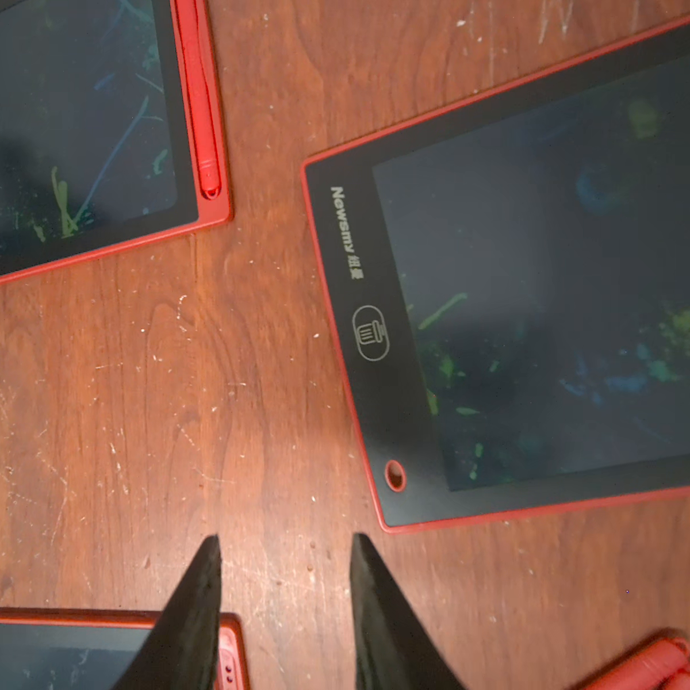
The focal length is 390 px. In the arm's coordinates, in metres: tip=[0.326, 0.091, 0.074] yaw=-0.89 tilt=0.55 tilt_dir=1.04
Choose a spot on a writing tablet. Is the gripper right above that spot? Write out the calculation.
Writing tablet: at (589, 242)
Going straight down, the gripper lands at: (327, 483)
Gap right in the picture: about 0.093 m
Gap up in the picture: about 0.085 m
Picture right, in the arm's axes = (cos(yaw), sin(yaw)) = (cos(-0.89), sin(-0.89)) = (0.629, -0.777)
Picture up, in the arm's axes = (-sin(yaw), cos(yaw)) = (0.777, 0.629)
Move = gap right * picture right + gap up * picture up = 0.093 * (0.629, -0.777) + 0.085 * (0.777, 0.629) = (0.125, -0.019) m
Goal = tip + move = (0.326, 0.091) + (0.125, -0.019) = (0.451, 0.072) m
Length of the move = sqrt(0.125^2 + (-0.019)^2) = 0.126 m
Lined up (within 0.02 m)? 0.126 >= 0.02, so no
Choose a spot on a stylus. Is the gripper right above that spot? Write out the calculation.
Stylus: at (194, 58)
Going straight down, the gripper lands at: (327, 483)
Gap right in the picture: about -0.059 m
Gap up in the picture: about 0.172 m
Picture right, in the arm's axes = (cos(yaw), sin(yaw)) = (cos(-0.89), sin(-0.89)) = (0.629, -0.777)
Picture up, in the arm's axes = (-sin(yaw), cos(yaw)) = (0.777, 0.629)
Move = gap right * picture right + gap up * picture up = -0.059 * (0.629, -0.777) + 0.172 * (0.777, 0.629) = (0.097, 0.154) m
Goal = tip + move = (0.326, 0.091) + (0.097, 0.154) = (0.423, 0.245) m
Length of the move = sqrt(0.097^2 + 0.154^2) = 0.182 m
Lined up (within 0.02 m)? 0.182 >= 0.02, so no
